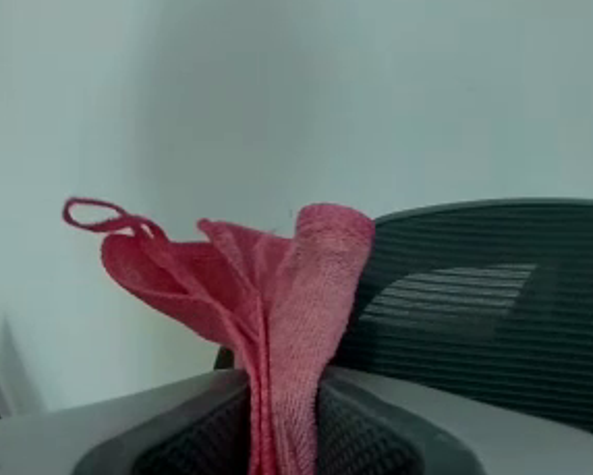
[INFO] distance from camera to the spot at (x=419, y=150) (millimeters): 237
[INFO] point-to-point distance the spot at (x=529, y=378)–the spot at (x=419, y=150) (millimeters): 179
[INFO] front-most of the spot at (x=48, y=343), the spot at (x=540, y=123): spot at (x=540, y=123)
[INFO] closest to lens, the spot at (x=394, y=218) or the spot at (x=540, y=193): spot at (x=394, y=218)
